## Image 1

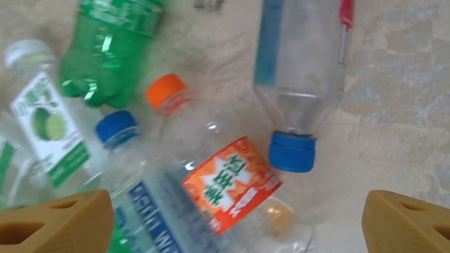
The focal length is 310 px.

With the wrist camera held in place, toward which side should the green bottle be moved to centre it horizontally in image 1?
right
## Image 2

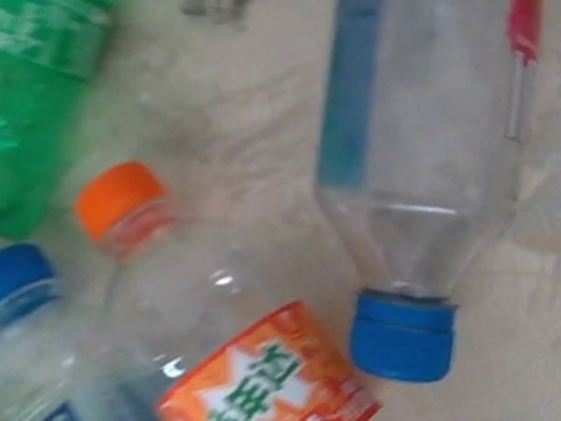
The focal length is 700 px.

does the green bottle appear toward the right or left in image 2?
left
